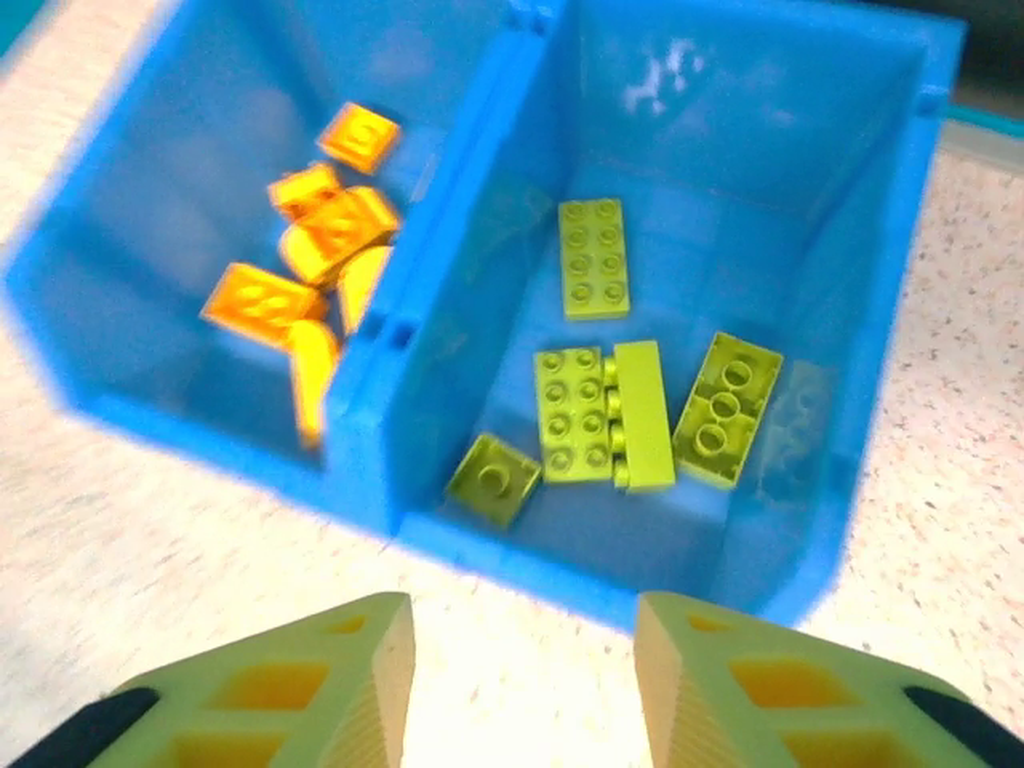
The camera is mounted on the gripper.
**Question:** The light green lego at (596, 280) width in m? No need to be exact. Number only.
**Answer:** 0.03

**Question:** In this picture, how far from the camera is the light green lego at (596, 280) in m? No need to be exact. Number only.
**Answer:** 0.31

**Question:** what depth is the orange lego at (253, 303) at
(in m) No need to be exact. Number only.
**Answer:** 0.32

